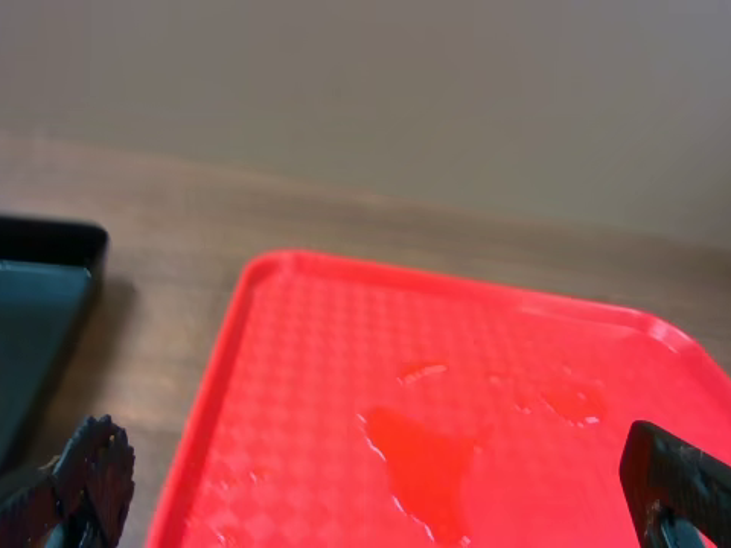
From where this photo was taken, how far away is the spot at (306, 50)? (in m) Approx. 0.529 m.
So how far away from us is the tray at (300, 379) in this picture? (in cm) Approx. 32.4 cm.
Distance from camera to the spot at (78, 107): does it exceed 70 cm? No.
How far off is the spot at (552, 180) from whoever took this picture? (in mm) Approx. 634 mm.
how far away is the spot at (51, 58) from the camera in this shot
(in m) Approx. 0.516 m.
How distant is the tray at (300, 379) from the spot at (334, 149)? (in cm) Approx. 34.4 cm.
